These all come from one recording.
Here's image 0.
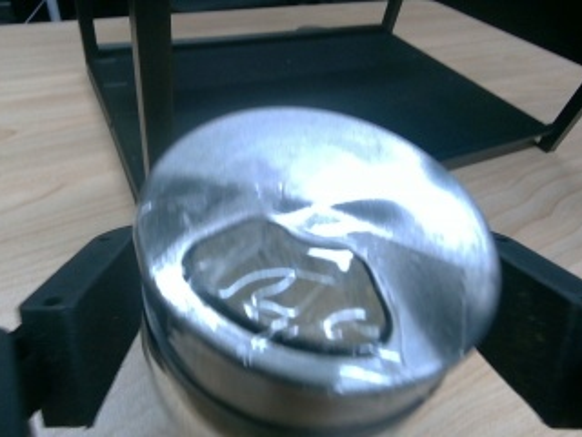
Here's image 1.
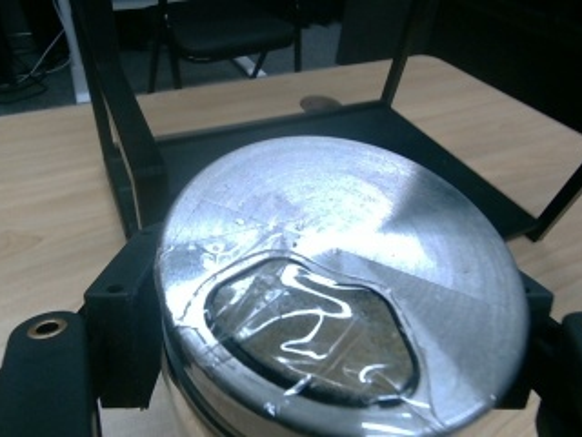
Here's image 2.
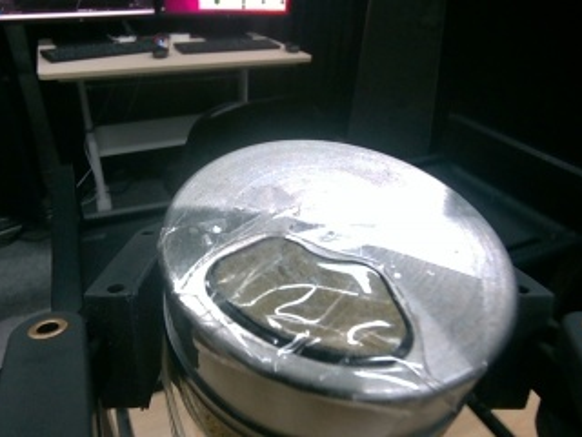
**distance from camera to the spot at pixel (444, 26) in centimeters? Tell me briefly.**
The camera is 129.0 cm from the spot at pixel (444, 26).

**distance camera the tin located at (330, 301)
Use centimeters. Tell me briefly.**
Maybe 6.8 cm.

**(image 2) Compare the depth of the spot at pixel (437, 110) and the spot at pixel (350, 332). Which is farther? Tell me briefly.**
I'd go with the spot at pixel (437, 110).

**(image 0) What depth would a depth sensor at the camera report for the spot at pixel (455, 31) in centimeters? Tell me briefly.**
I'd estimate 38.6 cm.

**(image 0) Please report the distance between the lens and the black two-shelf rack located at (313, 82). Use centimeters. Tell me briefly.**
I'd estimate 22.1 cm.

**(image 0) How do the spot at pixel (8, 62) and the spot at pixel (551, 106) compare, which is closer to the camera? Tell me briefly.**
Pretty sure it's the spot at pixel (8, 62).

